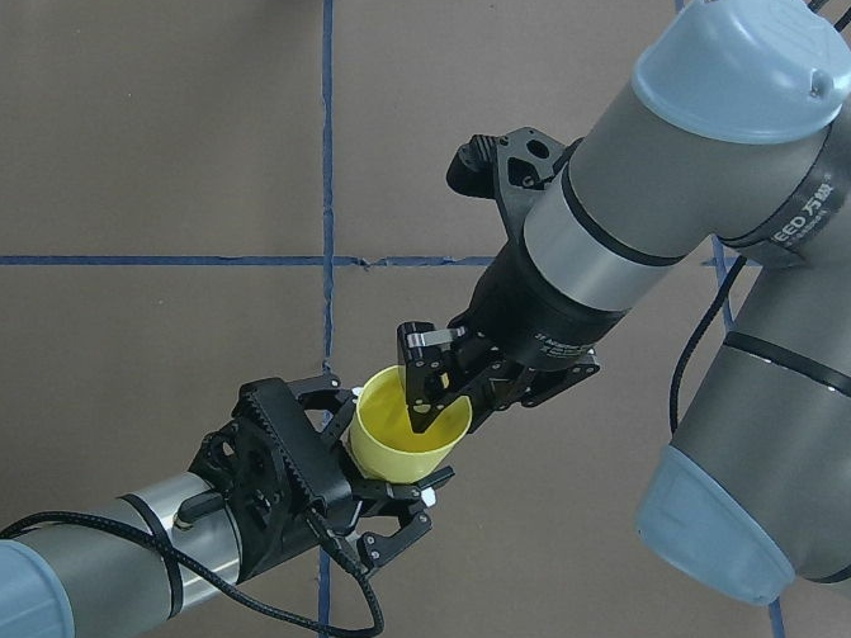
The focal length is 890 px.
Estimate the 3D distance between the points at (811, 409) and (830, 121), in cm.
12.2
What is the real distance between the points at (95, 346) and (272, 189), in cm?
24.4
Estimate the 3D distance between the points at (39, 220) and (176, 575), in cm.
55.0
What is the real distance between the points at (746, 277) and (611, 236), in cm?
55.1
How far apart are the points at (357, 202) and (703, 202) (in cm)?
56.3
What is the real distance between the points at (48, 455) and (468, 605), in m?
0.406
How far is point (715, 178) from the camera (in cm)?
37.8
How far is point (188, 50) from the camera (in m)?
0.987
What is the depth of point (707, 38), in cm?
35.0
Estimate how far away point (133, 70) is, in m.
0.979
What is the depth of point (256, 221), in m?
0.910
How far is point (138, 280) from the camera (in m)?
0.891
